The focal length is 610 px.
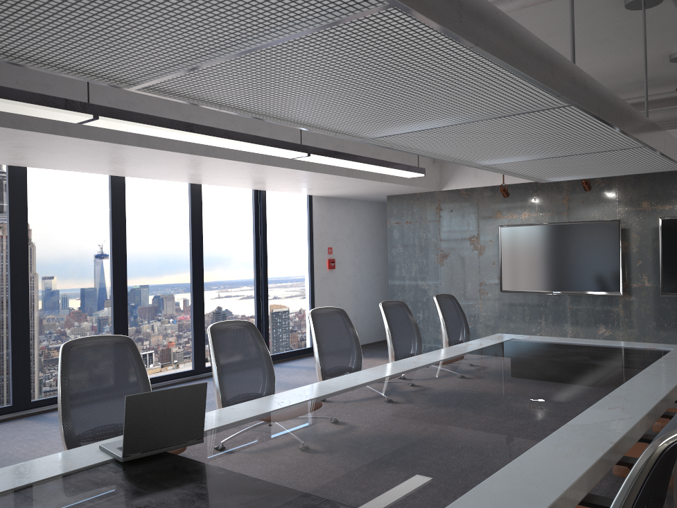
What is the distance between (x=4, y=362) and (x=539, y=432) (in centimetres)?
550

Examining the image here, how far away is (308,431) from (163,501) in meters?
0.92

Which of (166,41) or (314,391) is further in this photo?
(314,391)

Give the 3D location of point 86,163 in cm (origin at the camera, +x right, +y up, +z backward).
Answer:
(-248, 89, -604)

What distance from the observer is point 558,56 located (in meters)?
2.82

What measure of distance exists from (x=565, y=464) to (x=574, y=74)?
1833mm

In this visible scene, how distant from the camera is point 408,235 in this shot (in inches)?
385

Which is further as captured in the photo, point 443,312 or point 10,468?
point 443,312

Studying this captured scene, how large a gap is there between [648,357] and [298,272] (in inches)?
228

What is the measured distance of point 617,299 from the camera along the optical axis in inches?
309

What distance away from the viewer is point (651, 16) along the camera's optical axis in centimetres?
470

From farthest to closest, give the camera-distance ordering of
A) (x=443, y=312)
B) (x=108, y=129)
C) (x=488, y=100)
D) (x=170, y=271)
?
(x=170, y=271)
(x=443, y=312)
(x=108, y=129)
(x=488, y=100)

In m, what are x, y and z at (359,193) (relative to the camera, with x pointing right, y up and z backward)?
(0.32, 0.94, -9.59)

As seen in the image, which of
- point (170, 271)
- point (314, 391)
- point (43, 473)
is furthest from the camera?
point (170, 271)

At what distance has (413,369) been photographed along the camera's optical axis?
439 centimetres

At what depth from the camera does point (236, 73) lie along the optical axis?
2.47 m

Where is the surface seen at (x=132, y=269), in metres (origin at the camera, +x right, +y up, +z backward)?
(-2.48, -0.19, -7.38)

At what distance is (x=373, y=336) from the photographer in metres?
11.1

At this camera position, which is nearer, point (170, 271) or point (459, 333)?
point (459, 333)

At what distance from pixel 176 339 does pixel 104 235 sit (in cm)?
164

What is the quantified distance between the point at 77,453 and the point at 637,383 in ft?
10.3

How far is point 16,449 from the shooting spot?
17.1 ft

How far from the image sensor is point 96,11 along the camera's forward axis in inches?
72.0
